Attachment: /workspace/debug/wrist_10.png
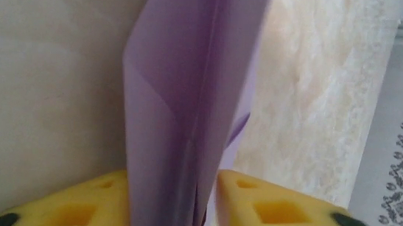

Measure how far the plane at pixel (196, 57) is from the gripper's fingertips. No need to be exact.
The gap is 0.05 metres.
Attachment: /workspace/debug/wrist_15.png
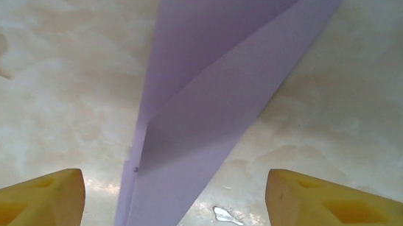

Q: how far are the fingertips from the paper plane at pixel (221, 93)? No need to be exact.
0.06 metres, roughly.
